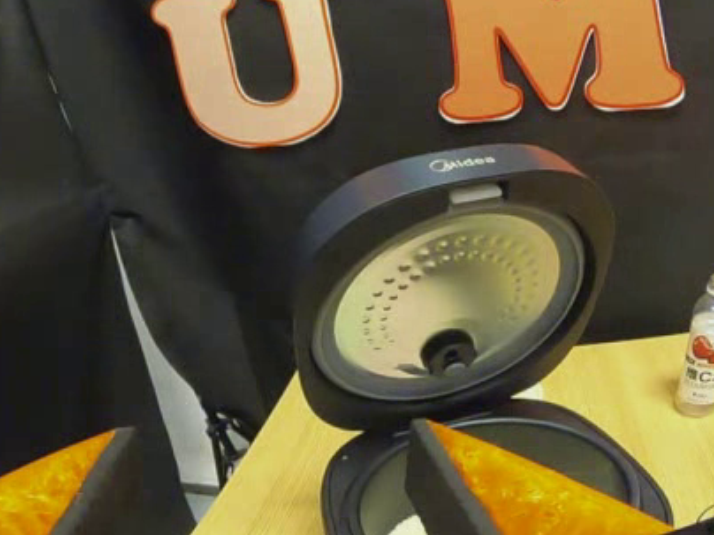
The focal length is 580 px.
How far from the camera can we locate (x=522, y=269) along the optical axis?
38.2 centimetres

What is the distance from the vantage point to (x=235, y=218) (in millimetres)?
993

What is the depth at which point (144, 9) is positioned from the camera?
0.833m

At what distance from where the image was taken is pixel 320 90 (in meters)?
0.800

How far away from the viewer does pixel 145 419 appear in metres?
1.171

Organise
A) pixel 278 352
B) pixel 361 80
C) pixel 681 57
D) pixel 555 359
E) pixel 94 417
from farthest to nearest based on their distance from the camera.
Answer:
pixel 278 352 → pixel 94 417 → pixel 361 80 → pixel 681 57 → pixel 555 359

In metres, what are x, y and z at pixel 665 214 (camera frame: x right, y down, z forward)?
(0.444, -0.070, 0.720)

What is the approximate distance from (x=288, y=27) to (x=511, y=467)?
2.621 feet

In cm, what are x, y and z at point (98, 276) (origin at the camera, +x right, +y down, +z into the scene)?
(-49.4, 2.9, 100.3)

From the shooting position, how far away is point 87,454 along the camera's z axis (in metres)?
0.124

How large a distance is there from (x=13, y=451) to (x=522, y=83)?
0.986 metres

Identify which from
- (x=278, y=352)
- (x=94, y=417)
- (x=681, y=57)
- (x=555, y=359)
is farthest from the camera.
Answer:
(x=278, y=352)

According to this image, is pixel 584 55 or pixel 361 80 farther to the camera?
pixel 361 80

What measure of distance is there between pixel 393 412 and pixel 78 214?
2.556 feet

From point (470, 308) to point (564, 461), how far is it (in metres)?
0.172

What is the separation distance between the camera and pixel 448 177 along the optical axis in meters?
0.301

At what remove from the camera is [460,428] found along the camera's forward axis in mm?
459

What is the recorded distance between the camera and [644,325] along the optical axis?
0.796m

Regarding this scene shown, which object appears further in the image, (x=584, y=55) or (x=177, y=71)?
(x=177, y=71)

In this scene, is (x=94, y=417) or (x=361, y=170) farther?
(x=94, y=417)

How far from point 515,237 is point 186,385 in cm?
105.2

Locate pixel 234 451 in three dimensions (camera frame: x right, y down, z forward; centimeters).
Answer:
(-29.2, 53.7, 134.2)

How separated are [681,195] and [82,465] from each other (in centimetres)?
80.2
